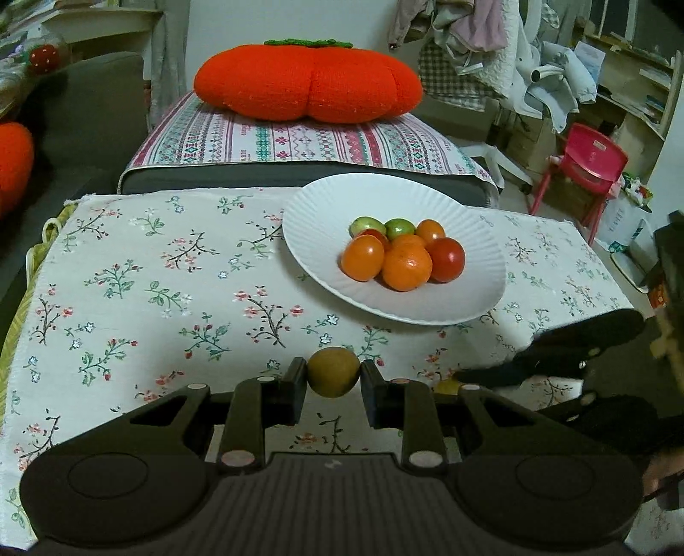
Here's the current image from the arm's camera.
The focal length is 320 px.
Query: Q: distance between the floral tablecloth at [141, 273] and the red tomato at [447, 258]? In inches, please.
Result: Somewhere around 10.7 inches.
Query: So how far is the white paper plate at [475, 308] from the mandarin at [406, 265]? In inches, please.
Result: About 2.6 inches, straight-line.
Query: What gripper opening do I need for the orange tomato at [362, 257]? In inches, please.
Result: Best guess: 1.3 inches.
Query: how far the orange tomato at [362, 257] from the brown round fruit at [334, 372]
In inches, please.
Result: Straight line: 4.9 inches.
